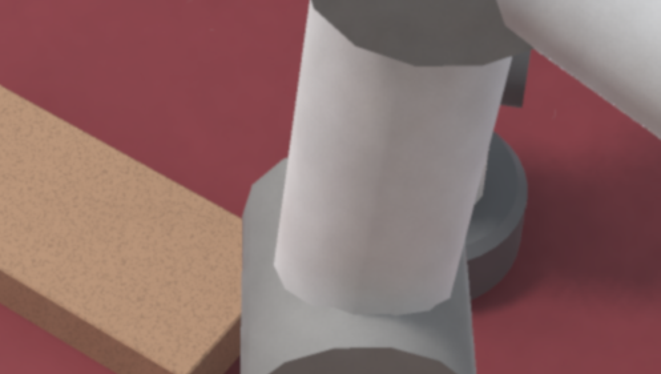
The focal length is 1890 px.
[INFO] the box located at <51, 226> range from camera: 723 mm.
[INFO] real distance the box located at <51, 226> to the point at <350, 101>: 278 mm.
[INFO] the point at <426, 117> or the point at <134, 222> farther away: The point at <134, 222>.
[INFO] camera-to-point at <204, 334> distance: 692 mm.
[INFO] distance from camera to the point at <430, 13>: 426 mm.
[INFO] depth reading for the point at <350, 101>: 471 mm.
